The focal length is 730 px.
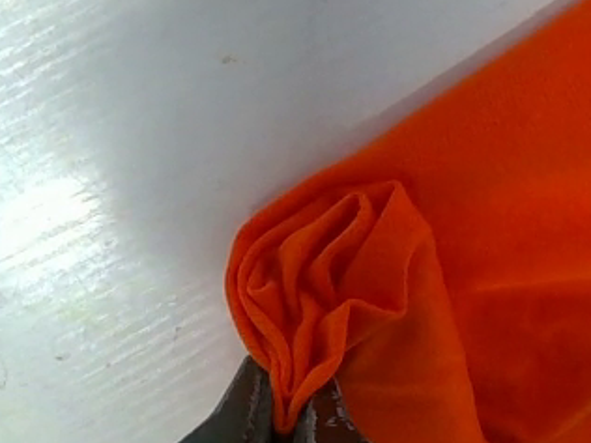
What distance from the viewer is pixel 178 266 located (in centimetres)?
15.8

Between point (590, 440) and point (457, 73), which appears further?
point (590, 440)

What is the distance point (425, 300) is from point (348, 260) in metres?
0.018

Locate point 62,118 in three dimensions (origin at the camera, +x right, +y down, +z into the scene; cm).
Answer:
(-4.3, -1.9, 13.9)

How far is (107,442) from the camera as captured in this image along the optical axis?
0.180 m

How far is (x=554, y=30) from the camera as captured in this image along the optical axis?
0.470 ft

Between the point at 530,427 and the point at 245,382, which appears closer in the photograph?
the point at 245,382

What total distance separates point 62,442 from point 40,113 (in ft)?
0.277

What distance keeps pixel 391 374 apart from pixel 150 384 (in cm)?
5.9

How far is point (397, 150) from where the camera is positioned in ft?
0.487

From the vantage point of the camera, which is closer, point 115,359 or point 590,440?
point 115,359

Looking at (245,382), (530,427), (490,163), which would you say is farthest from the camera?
(530,427)

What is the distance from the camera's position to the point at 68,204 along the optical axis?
0.485 ft

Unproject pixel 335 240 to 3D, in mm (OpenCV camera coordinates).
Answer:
(8, 4, 145)

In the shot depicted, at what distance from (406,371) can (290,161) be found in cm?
4.9

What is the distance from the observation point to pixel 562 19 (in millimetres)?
143

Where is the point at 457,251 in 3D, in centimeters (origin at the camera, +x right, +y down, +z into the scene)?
(3.5, 0.7, 15.7)

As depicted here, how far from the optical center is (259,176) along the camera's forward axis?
0.151 m

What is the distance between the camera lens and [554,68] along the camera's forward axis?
0.145 meters

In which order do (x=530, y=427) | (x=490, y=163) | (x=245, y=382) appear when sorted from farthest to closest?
(x=530, y=427) > (x=490, y=163) > (x=245, y=382)

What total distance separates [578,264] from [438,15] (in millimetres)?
62

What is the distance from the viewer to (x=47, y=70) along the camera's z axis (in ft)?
0.442
